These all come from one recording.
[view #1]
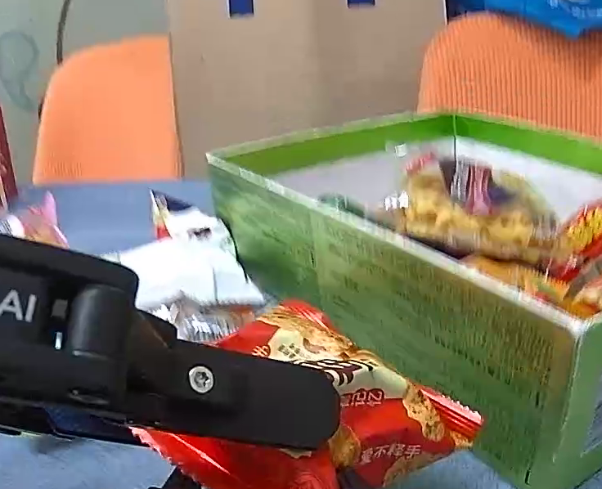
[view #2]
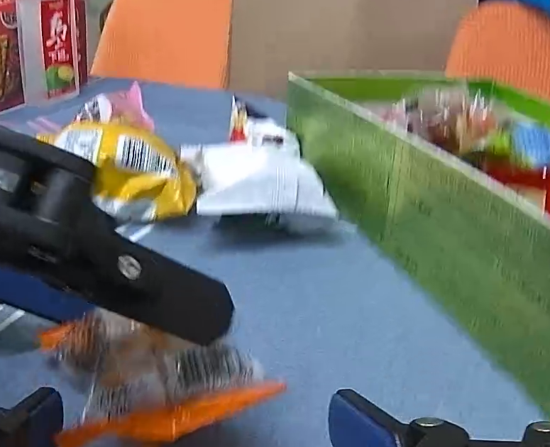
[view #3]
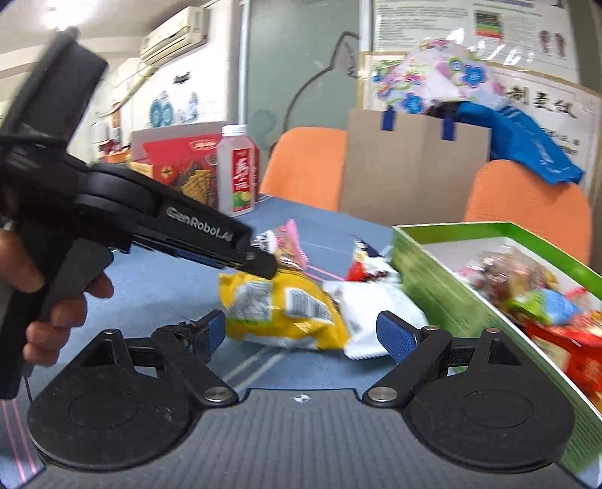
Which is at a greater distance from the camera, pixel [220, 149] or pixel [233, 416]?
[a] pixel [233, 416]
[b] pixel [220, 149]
b
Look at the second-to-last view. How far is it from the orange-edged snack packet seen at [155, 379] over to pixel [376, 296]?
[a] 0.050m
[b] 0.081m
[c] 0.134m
c
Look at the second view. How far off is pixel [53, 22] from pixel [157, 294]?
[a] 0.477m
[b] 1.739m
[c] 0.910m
a
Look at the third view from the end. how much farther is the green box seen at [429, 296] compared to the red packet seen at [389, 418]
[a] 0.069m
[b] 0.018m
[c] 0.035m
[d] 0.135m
a
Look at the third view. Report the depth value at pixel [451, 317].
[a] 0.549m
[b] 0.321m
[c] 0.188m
c
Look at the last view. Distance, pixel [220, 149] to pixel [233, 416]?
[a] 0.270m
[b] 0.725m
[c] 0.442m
c
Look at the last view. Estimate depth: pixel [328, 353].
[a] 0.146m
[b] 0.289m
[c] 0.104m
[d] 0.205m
d
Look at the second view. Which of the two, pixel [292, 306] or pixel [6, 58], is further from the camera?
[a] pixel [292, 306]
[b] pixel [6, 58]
b
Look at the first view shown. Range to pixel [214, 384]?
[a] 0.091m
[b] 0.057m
a
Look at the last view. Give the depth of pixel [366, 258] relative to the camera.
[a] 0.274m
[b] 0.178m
a
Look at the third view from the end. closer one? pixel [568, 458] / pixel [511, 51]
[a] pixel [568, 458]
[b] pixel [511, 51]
a
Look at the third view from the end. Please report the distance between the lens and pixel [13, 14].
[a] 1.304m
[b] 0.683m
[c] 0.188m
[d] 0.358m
a
